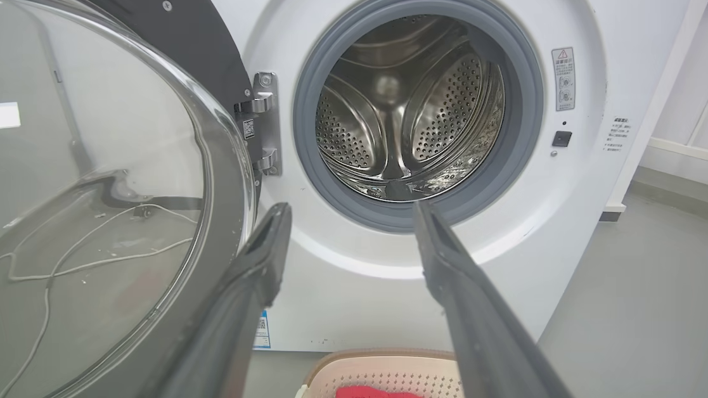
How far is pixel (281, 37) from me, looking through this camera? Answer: Around 37.7 cm
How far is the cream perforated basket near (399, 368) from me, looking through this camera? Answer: Around 51.1 cm
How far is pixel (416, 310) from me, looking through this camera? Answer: Around 56.5 cm
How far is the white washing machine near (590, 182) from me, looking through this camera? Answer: Around 44.1 cm
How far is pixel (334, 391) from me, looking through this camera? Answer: Around 50.5 cm
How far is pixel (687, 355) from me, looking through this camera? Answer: Around 66.4 cm
